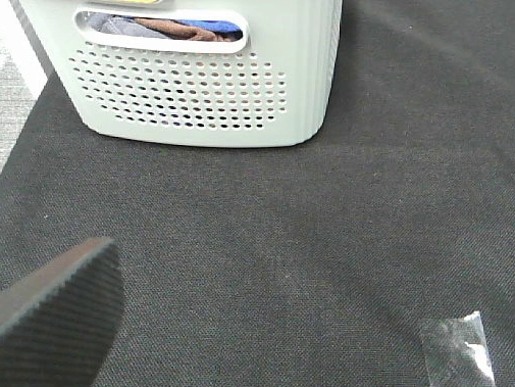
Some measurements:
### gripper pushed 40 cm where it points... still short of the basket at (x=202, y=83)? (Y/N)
N

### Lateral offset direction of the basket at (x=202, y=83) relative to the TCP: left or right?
left

